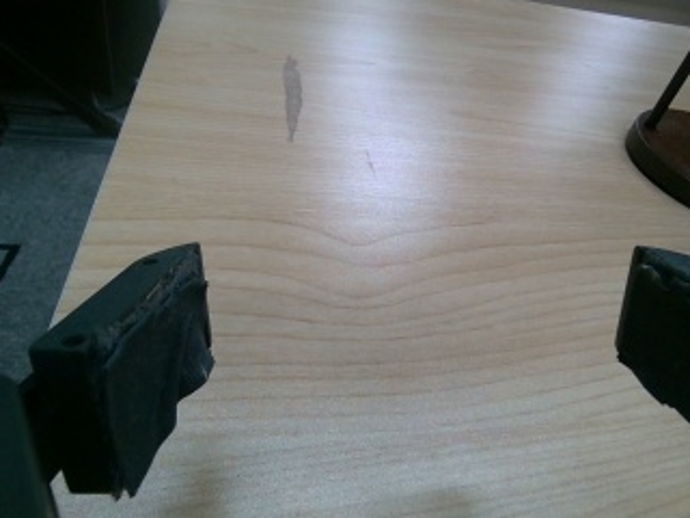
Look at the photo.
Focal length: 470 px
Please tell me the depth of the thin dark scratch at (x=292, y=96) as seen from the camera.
roughly 0.248 m
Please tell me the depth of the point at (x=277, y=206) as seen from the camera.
roughly 0.185 m
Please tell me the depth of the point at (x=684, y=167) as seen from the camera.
roughly 0.234 m
